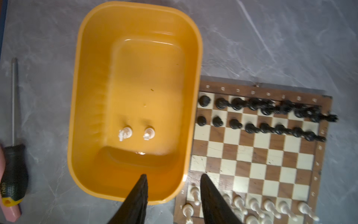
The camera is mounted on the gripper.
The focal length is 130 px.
Please check if the fingers are aligned to the yellow tub seen at column 135, row 58 within 0.05 metres.
Nope
Determine the axial distance between the fingertips and the yellow tub seen at column 135, row 58. Report lengths in m. Just the number.
0.180
